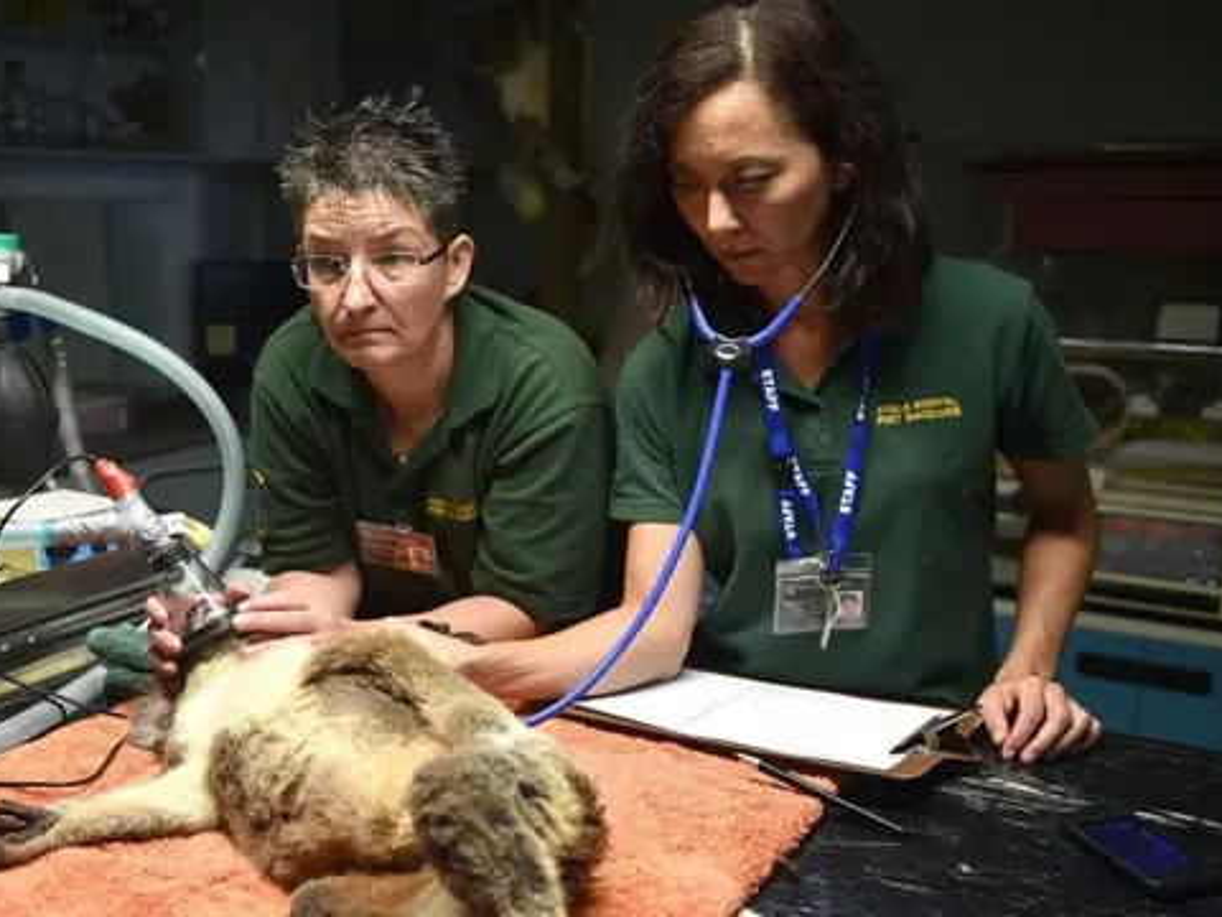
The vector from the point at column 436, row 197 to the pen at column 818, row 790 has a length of 0.61 meters.
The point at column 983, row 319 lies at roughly 1.58 meters from the camera.
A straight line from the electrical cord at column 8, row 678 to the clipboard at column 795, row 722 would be 0.68 meters long.
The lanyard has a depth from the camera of 1.57 meters.
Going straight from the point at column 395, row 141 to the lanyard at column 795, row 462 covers 0.45 meters.
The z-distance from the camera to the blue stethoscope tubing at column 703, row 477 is 1.51 meters.
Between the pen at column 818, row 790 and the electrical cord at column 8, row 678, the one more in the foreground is the pen.
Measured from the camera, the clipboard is 1.47 meters away.
